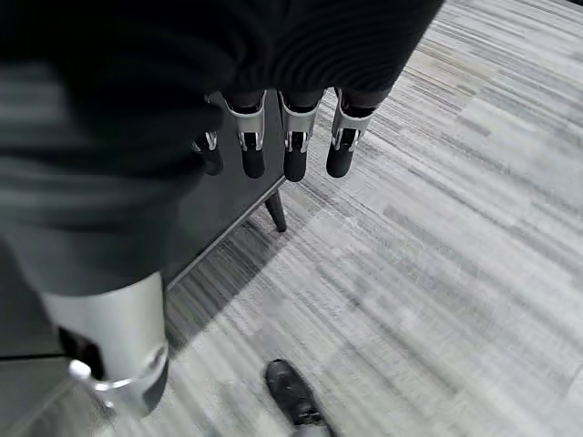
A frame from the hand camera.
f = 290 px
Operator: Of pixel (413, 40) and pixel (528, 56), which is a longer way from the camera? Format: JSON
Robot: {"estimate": "pixel (528, 56)"}
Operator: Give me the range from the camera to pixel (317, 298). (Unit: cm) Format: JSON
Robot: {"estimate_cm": 59}
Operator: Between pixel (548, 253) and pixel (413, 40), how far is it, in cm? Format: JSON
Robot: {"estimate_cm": 71}
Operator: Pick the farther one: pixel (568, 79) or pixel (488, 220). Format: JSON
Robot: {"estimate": "pixel (568, 79)"}
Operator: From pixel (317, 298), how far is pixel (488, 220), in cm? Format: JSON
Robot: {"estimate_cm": 40}
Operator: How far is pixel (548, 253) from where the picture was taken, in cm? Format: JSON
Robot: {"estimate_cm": 56}
